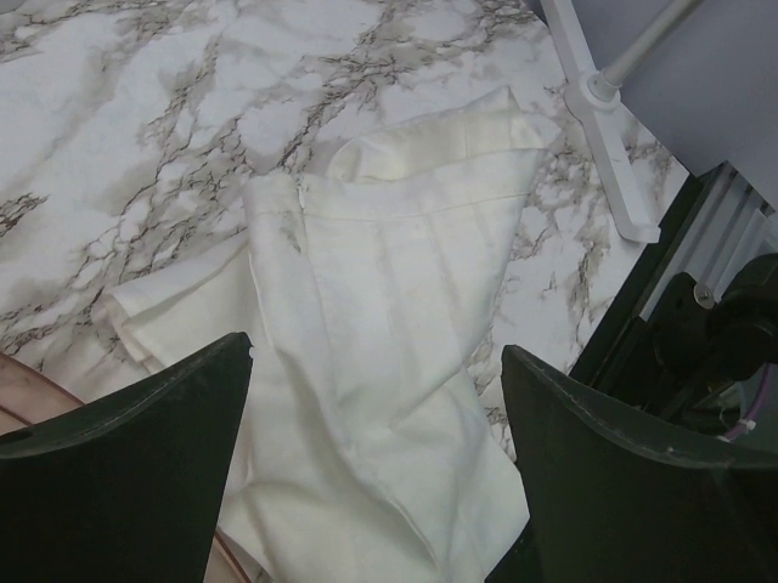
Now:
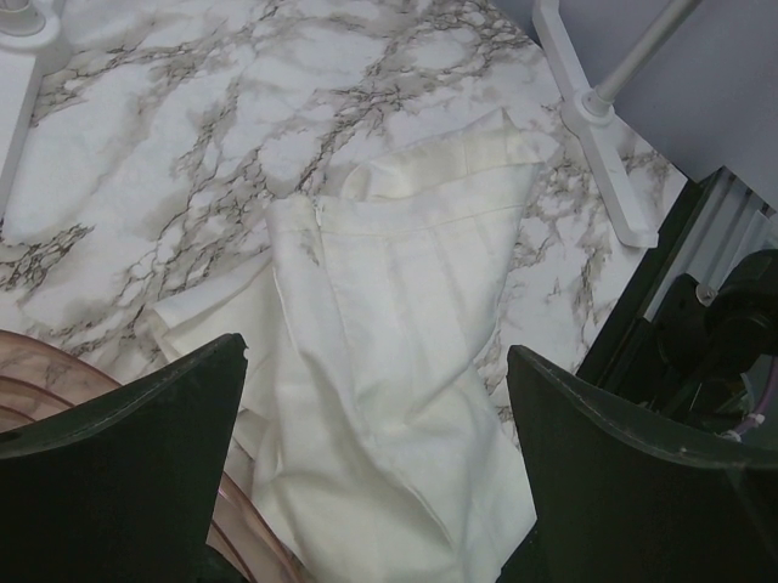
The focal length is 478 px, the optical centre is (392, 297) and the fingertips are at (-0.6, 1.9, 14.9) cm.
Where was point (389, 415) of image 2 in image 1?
[373, 421]
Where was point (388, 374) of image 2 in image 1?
[373, 375]
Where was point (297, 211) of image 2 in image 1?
[278, 191]
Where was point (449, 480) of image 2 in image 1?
[434, 491]
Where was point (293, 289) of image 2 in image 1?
[271, 279]
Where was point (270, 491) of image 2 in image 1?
[239, 501]
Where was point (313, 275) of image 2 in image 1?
[294, 263]
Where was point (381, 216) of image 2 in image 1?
[371, 200]
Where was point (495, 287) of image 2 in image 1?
[492, 282]
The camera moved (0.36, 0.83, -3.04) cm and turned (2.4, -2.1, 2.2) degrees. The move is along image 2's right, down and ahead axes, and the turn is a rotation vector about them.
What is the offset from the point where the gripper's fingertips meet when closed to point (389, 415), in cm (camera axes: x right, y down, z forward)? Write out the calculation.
Match in image 1: (373, 421)
Lens distortion: small
Without the rotation = (373, 421) rotated by (-2.4, 2.1, -2.2) degrees = (396, 443)
Disparity in y = 443 - 415 = 28 px
Pixels from centre = 443 - 297 = 146 px
Depth = (focal length * move down - pixels from centre * move ahead) / disparity = (478 * 0.83 - 146 * (-3.04)) / 28 = (396.74 - (-443.84)) / 28 = 840.58 / 28 = 30.0 cm
Right of the camera = (x - centre x) * depth / focal length = (389 - 392) * 30.0 / 478 = -0.2 cm
Down from the camera = (y - centre y) * depth / focal length = (415 - 297) * 30.0 / 478 = 7.4 cm
From the fingertips = (right, down, depth) - fingertips = (-0.2, 7.4, 30.0) - (-0.6, 1.9, 14.9) = (0.4, 5.5, 15.1) cm
Is that point where the fingertips would close? no
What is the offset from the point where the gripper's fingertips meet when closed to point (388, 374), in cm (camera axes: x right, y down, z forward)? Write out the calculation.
Match in image 1: (373, 375)
Lens distortion: small
Without the rotation = (373, 375) rotated by (-2.4, 2.1, -2.2) degrees = (394, 396)
Disparity in y = 396 - 374 = 22 px
Pixels from centre = 396 - 297 = 99 px
Depth = (focal length * move down - pixels from centre * move ahead) / disparity = (478 * 0.83 - 99 * (-3.04)) / 22 = (396.74 - (-300.96)) / 22 = 697.7 / 22 = 31.7 cm
Right of the camera = (x - centre x) * depth / focal length = (388 - 392) * 31.7 / 478 = -0.3 cm
Down from the camera = (y - centre y) * depth / focal length = (374 - 297) * 31.7 / 478 = 5.1 cm
From the fingertips = (right, down, depth) - fingertips = (-0.3, 5.1, 31.7) - (-0.6, 1.9, 14.9) = (0.3, 3.2, 16.8) cm
Is that point where the fingertips would close? no
